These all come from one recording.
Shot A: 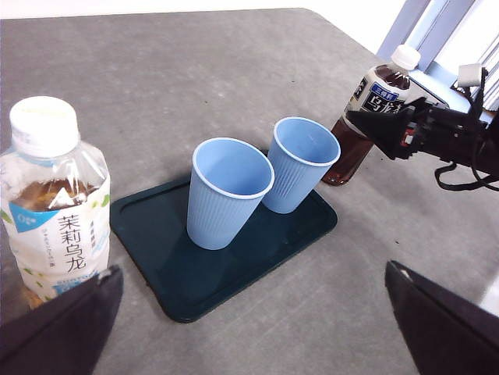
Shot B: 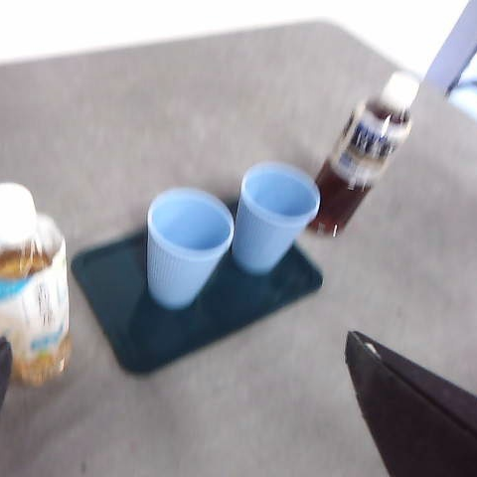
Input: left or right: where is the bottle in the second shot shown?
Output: left
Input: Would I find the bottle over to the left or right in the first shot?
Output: right
